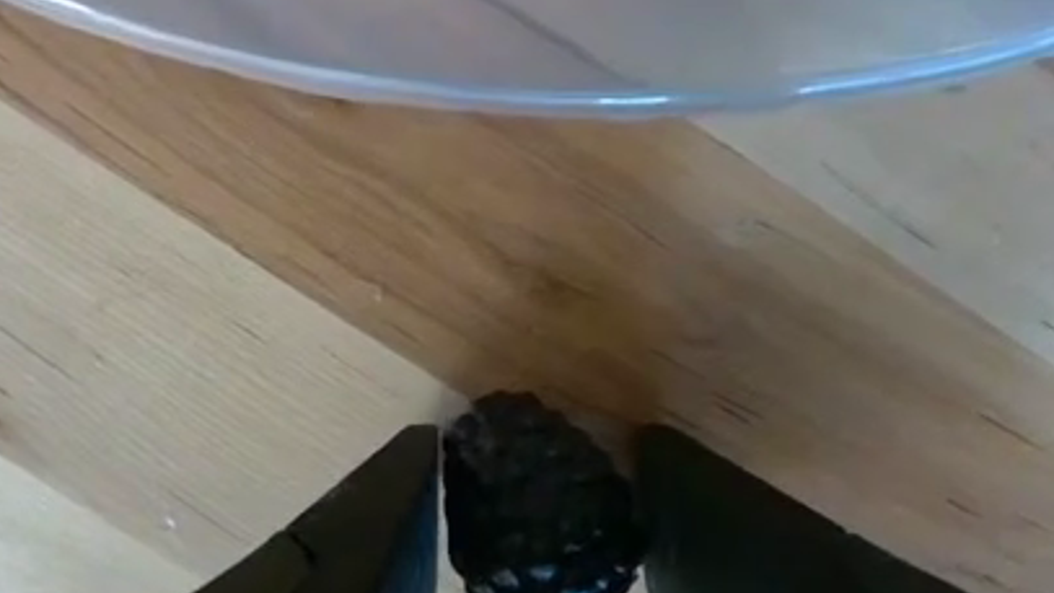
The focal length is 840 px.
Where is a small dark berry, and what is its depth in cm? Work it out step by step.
Location: (542, 508)
Edges: (447, 543), (617, 468)
Size in the image = √((617 - 447)² + (543 - 468)²) = 186 px
Actual size ≈ 2.1 cm
Depth = focal length · actual size / size in the image = 840 · 2.1 / 186 = 9.5 cm
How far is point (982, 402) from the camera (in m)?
0.105
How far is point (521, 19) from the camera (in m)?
0.099
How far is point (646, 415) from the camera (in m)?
0.109
